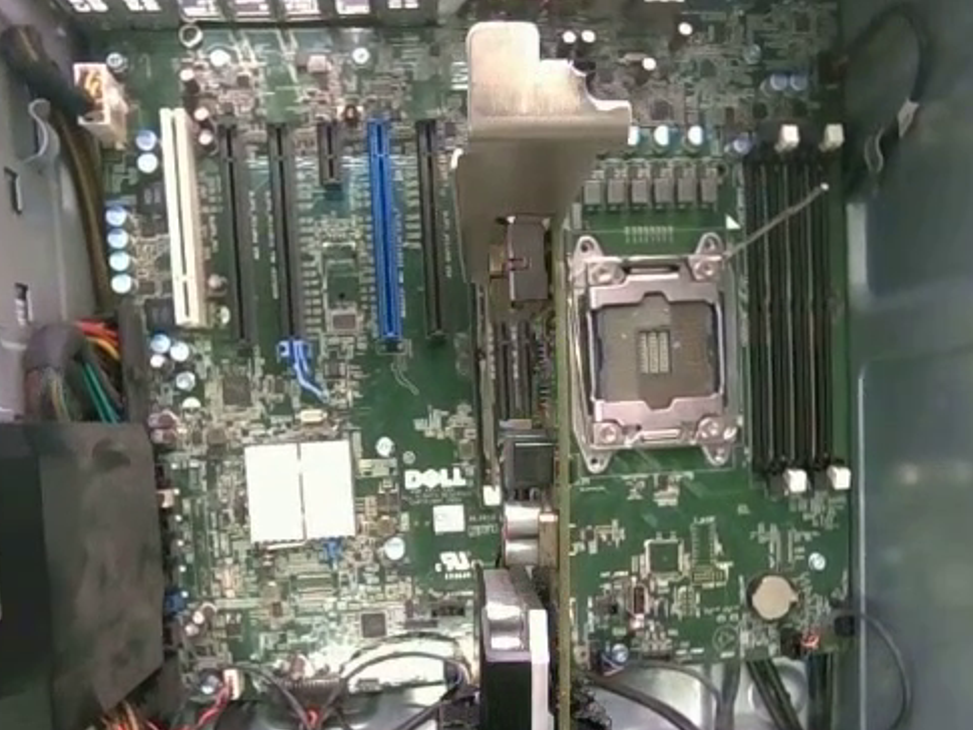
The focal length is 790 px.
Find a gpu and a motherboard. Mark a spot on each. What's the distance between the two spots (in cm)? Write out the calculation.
Gpu: at (522, 658), depth: about 13.1 cm
Motherboard: at (346, 498), depth: about 33.8 cm
Difference in the image plane: about 6.9 cm
Depth difference = 33.8 - 13.1 = 20.7 cm
Total distance = sqrt(difference in the image plane^2 + depth difference^2) = sqrt(6.9^2 + 20.7^2) = 21.8 cm
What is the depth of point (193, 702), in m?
0.345
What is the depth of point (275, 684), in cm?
34.2
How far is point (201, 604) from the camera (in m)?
0.342
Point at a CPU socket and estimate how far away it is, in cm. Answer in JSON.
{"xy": [655, 353], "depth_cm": 34.9}
